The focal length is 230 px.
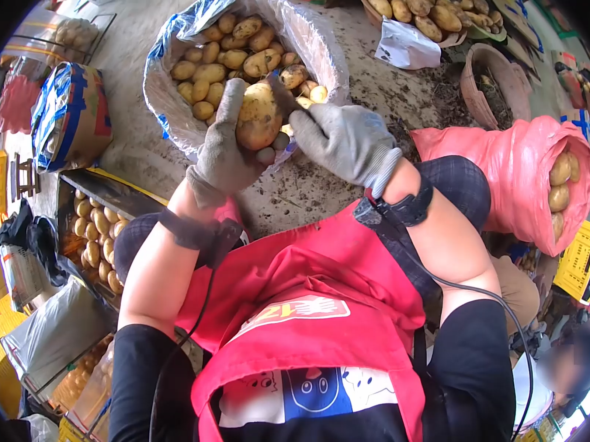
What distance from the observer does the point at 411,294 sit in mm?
344

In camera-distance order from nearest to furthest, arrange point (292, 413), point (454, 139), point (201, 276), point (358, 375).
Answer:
1. point (292, 413)
2. point (358, 375)
3. point (201, 276)
4. point (454, 139)

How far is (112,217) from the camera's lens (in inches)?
22.09

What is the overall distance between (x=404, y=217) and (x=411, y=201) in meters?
0.02

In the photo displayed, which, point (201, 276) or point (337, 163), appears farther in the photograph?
point (201, 276)

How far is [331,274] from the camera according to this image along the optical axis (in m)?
0.42

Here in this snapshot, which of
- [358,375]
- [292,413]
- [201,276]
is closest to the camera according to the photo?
[292,413]

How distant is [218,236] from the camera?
27.8 centimetres

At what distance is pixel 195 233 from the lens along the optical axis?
10.00 inches

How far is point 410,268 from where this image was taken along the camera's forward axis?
0.33 m

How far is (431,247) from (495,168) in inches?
14.60

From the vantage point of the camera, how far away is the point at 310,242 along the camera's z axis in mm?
500

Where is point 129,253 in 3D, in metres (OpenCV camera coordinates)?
(-0.244, 0.044, 0.267)

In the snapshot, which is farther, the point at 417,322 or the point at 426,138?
the point at 426,138

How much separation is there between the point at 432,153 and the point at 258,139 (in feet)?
1.90

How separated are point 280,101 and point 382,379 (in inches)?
11.95

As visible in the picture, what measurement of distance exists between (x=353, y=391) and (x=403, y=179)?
0.23 metres

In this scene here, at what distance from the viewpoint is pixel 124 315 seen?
0.22 meters

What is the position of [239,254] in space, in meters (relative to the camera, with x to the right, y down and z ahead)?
(-0.105, 0.063, 0.418)

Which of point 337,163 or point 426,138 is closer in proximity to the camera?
point 337,163

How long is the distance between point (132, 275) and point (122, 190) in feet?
1.79

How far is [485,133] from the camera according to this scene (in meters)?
0.45

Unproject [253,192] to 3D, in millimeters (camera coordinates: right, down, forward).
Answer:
(-130, -89, 698)
